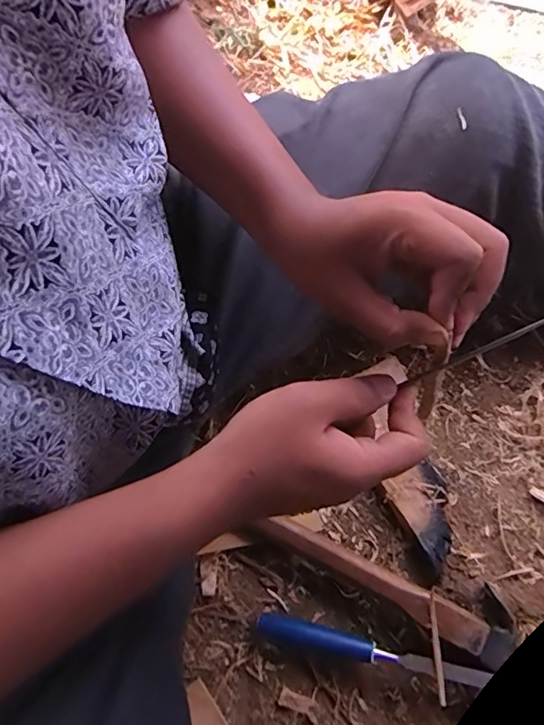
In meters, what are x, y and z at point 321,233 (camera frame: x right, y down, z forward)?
(0.029, -0.074, 0.295)

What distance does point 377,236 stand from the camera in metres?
0.274

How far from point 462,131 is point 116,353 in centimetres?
34.2

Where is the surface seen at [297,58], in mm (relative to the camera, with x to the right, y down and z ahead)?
(40, -467, 784)

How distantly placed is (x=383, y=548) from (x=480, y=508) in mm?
111

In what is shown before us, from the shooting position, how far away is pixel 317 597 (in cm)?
50.7

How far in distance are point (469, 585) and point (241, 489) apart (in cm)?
34.7

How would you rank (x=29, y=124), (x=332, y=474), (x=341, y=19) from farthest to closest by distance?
1. (x=341, y=19)
2. (x=332, y=474)
3. (x=29, y=124)

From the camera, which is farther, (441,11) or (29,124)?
(441,11)

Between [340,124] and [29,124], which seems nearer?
[29,124]

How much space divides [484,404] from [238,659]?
14.44 inches

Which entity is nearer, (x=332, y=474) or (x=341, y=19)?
(x=332, y=474)

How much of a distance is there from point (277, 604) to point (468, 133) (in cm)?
46.5

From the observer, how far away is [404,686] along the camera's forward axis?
19.27 inches

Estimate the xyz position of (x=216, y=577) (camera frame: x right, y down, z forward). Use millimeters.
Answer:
(-55, 213, 505)

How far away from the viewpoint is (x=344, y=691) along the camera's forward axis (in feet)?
1.595

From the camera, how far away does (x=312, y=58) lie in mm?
784

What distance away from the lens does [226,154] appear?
32.1 centimetres

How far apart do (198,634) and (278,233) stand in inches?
15.45

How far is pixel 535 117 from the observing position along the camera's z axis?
444 millimetres

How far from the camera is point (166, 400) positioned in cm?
28.6

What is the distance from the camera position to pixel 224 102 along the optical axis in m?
0.321

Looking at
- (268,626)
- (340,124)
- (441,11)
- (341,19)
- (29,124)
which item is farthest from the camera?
(441,11)
